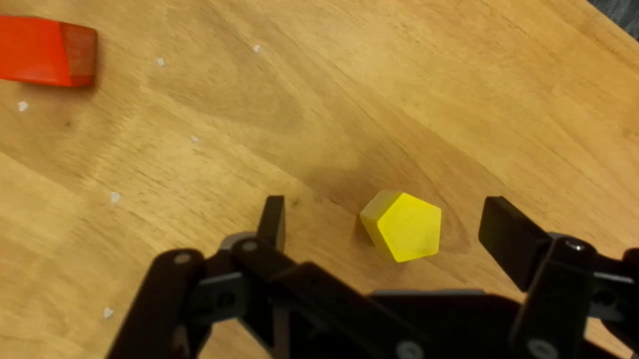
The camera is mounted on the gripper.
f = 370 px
the yellow faceted block, width
(Unit: cm) Just the number. 4
Say the depth of the yellow faceted block. (Unit: cm) Just the number. 21
The yellow faceted block — how long is it in cm? Just the number. 5
